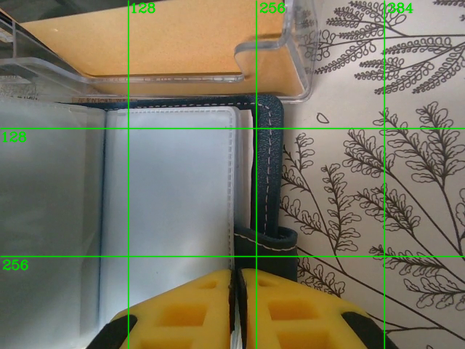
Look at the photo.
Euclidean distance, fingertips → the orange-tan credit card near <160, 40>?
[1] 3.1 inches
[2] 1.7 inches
[1]
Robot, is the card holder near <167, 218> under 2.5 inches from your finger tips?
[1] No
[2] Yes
[2]
